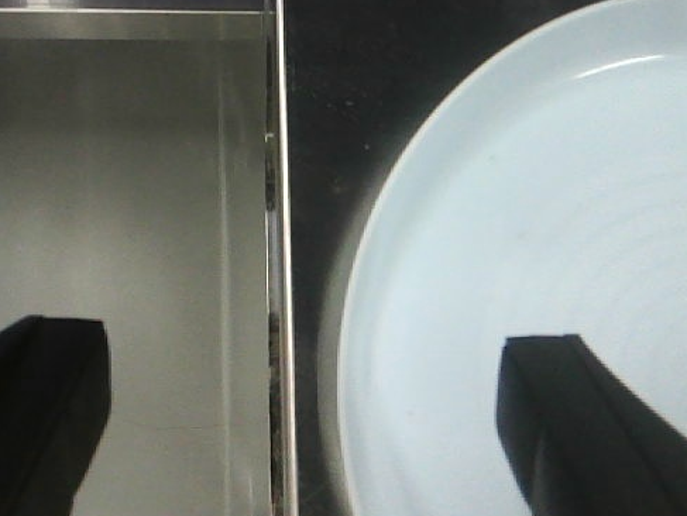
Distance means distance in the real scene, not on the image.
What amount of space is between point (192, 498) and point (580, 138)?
2.824 feet

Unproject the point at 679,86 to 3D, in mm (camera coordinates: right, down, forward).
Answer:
(83, -43, 179)

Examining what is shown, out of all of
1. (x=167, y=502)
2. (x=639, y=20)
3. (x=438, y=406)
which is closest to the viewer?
(x=438, y=406)

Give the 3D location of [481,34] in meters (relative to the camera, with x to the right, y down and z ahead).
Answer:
(0.035, -0.056, 0.176)

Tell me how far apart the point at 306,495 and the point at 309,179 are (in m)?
0.070

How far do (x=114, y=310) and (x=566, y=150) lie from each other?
855 millimetres

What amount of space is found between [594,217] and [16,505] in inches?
5.45

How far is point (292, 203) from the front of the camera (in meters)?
0.164

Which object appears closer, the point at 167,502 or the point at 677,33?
the point at 677,33

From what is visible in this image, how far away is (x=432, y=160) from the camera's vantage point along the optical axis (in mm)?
167

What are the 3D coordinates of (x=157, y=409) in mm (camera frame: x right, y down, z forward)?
(-245, 199, 924)

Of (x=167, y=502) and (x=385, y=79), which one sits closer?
(x=385, y=79)

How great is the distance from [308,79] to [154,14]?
1.461 feet

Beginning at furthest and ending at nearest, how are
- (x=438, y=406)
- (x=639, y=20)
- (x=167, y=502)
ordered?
(x=167, y=502)
(x=639, y=20)
(x=438, y=406)

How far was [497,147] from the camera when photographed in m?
0.170

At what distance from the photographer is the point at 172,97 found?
1005 millimetres

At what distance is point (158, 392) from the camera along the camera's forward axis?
92.6cm

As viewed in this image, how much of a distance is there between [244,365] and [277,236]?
0.797m

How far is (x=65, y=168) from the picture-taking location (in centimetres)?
96.4

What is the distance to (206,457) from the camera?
3.061 ft

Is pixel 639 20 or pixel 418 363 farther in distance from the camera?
pixel 639 20

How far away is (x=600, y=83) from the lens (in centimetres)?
17.6

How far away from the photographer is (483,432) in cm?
16.0
